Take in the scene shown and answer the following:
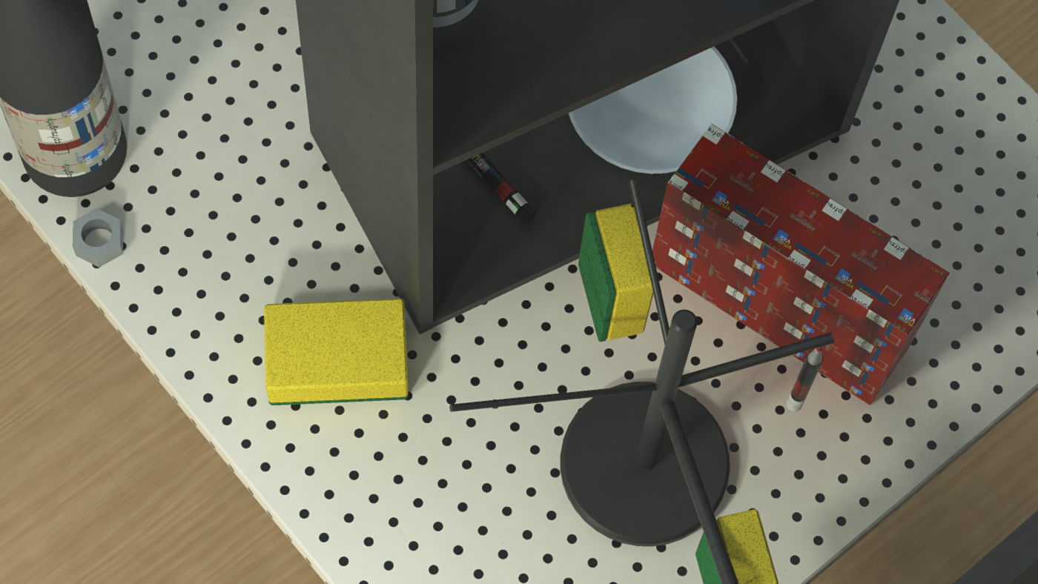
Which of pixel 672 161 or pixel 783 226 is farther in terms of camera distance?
pixel 672 161

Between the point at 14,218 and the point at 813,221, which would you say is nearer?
the point at 813,221

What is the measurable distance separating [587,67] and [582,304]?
1.041ft

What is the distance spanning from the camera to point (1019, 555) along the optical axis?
1.285m

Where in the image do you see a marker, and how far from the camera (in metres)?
(804,380), 1.747 metres

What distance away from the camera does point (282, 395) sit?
72.96 inches

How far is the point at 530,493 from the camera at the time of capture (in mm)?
1856

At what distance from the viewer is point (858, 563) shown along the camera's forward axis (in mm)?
2485

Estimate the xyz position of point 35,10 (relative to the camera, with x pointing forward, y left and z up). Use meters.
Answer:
(1.692, 0.351, 0.204)

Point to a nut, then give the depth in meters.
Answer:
(93, 224), 1.916 meters

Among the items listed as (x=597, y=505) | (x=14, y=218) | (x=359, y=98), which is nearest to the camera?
(x=359, y=98)

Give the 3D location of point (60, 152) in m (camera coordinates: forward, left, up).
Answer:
(1.856, 0.365, 0.111)

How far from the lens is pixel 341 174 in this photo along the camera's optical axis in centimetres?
191.3

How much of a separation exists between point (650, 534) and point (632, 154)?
0.327 meters

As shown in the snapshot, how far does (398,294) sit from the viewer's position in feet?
6.274

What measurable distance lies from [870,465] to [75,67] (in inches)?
27.53

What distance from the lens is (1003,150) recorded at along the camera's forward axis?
198.3 centimetres

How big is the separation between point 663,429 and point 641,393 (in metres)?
0.119

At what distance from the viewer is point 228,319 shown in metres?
1.902
